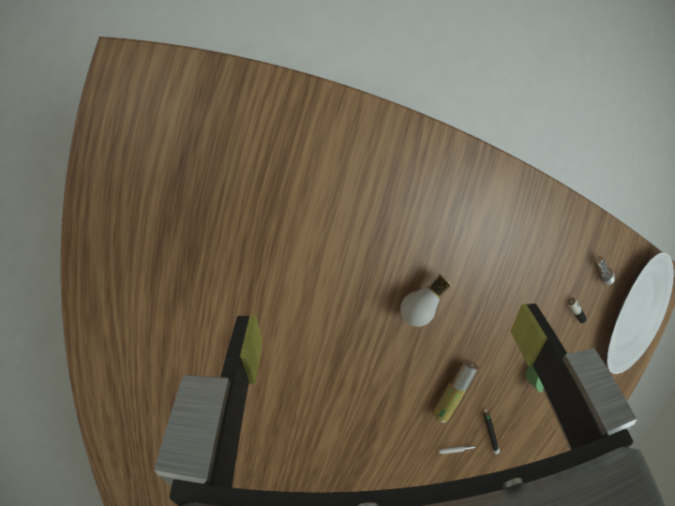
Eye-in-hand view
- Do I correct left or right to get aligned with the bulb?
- right
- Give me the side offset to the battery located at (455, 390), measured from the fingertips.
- right: 8.9 centimeters
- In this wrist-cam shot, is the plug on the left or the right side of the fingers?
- right
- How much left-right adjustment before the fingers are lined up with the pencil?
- right: 16.2 centimeters
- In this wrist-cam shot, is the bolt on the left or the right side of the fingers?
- right
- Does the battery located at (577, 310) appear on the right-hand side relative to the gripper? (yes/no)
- yes
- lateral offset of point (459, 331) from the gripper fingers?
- right: 8.9 centimeters
